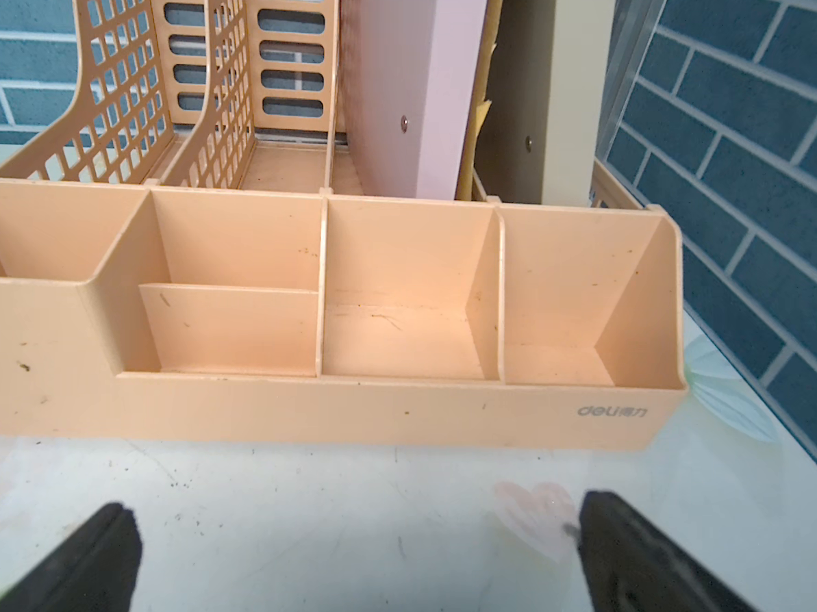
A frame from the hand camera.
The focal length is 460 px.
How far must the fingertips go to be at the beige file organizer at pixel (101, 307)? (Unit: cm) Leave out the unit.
12.6
